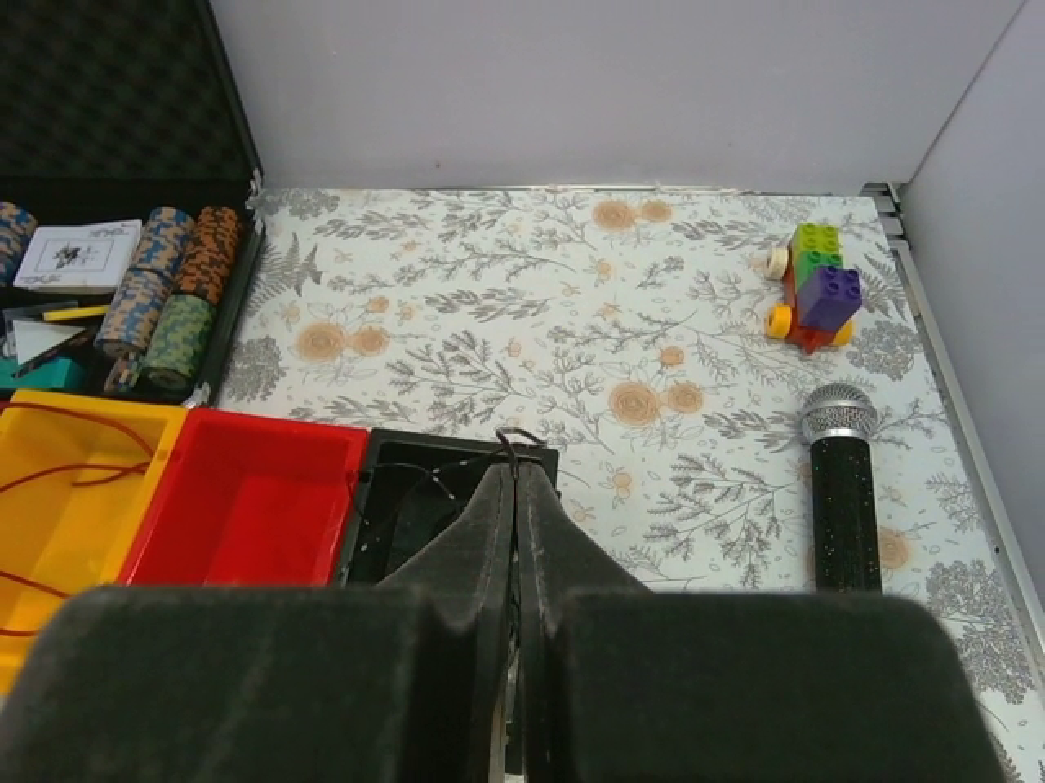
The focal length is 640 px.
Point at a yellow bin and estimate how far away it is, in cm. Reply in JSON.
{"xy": [67, 534], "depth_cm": 45.1}
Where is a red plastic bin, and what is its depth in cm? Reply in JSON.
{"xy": [252, 498], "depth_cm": 46.3}
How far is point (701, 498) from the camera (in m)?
0.47
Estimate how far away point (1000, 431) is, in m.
0.50
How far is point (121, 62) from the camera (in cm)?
49.2
